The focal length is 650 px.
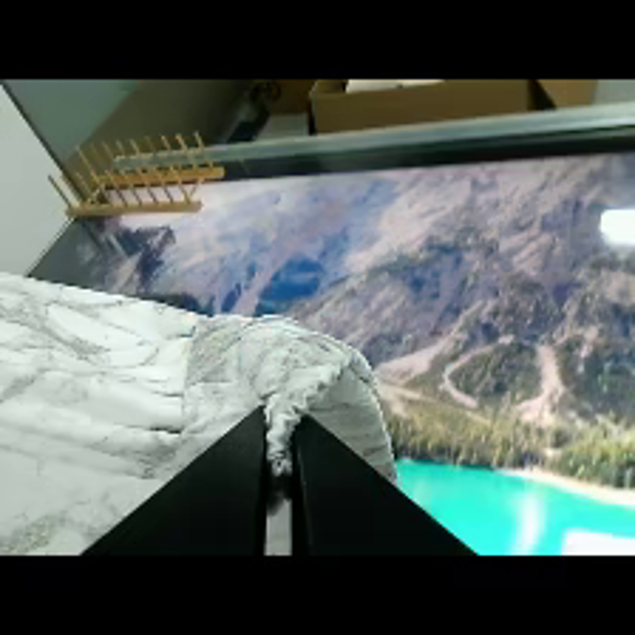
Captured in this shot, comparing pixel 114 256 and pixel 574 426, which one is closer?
pixel 574 426

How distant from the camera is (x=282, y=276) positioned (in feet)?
3.365

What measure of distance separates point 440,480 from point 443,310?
25.7 centimetres

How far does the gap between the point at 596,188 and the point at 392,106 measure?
0.661 metres

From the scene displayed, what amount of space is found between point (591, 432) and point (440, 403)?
0.160 metres

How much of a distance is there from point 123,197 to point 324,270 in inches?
23.48

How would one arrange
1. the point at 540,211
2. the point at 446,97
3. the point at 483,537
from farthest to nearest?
the point at 446,97 > the point at 540,211 > the point at 483,537

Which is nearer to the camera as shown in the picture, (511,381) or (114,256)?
(511,381)

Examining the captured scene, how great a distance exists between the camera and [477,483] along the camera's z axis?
67.6 cm

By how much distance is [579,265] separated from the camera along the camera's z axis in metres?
0.830

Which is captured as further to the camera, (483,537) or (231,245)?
(231,245)

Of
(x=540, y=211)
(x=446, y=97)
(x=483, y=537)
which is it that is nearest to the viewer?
(x=483, y=537)

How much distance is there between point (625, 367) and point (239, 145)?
897mm

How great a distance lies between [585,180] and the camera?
0.935 meters

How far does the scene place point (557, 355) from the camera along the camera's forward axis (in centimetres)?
75.0

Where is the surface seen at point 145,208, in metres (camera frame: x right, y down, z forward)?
(-0.265, -0.294, 1.326)

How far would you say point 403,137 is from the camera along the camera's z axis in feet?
3.744

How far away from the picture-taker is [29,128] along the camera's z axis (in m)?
1.302

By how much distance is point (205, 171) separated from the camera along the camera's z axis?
4.382 feet

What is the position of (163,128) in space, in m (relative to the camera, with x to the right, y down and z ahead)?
(-0.306, -0.606, 1.762)

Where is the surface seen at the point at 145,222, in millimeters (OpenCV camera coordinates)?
(-258, -258, 1293)

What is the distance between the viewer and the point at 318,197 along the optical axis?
114.6cm

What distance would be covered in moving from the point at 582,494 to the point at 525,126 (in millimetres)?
656
